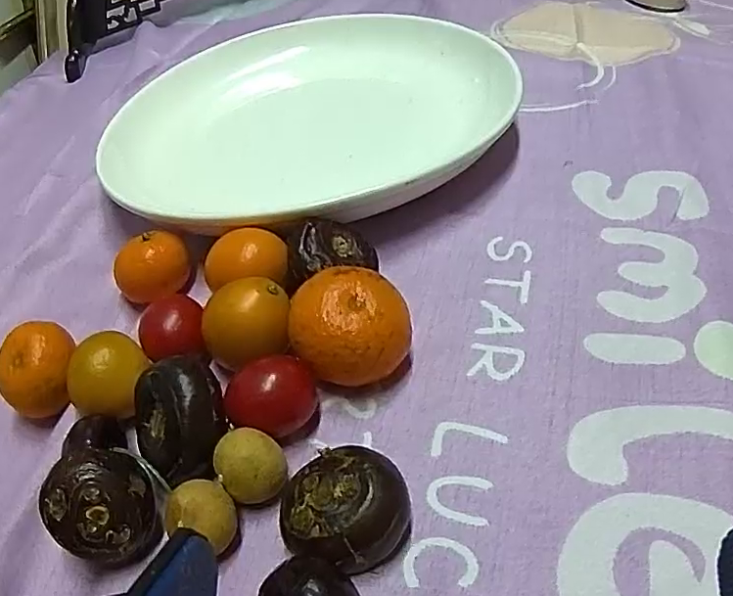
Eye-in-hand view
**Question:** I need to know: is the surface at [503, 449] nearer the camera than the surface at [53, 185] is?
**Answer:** yes

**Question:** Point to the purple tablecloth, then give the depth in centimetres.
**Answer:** [676, 133], 32.8 centimeters

